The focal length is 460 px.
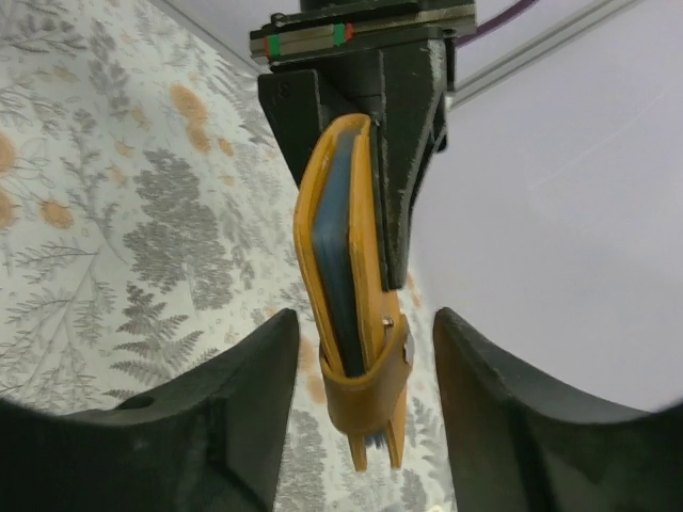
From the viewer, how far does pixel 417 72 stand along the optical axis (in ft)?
0.488

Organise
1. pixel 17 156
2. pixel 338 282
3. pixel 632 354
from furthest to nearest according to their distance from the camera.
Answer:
pixel 632 354, pixel 17 156, pixel 338 282

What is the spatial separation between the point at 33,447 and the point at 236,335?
0.372m

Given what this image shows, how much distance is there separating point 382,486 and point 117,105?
452 mm

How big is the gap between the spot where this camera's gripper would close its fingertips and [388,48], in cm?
8.9

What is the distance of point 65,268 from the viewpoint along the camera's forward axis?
1.009ft

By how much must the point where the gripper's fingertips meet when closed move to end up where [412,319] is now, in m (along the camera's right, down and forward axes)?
(0.107, 0.081, 0.584)

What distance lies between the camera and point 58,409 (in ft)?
0.885

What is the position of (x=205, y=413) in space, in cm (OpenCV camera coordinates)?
(-2.3, 2.6, 7.8)

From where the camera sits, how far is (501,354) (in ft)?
0.324

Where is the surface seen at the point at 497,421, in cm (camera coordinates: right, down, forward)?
(3.0, 3.2, 8.6)

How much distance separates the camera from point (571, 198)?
716mm

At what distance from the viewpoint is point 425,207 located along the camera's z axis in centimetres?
87.9

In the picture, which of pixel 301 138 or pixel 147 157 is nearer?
pixel 301 138

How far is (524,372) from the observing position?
88 millimetres

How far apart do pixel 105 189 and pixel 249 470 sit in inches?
12.43

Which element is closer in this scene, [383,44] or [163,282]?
[383,44]

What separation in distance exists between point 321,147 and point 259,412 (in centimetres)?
7.8

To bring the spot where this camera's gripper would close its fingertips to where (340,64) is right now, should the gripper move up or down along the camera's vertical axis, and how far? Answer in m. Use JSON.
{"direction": "up", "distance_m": 0.086}

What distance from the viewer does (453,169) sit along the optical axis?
0.859 m

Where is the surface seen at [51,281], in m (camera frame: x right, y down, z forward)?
(-0.182, 0.016, 0.297)

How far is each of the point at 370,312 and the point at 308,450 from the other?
34.2 cm

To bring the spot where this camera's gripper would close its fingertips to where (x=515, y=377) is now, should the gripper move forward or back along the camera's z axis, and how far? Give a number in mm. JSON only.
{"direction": "back", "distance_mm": 63}

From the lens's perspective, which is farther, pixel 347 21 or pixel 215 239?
pixel 215 239

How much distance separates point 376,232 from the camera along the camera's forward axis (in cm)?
15.3

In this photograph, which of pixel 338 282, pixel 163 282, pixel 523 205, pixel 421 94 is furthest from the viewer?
pixel 523 205

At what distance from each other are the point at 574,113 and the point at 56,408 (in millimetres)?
792
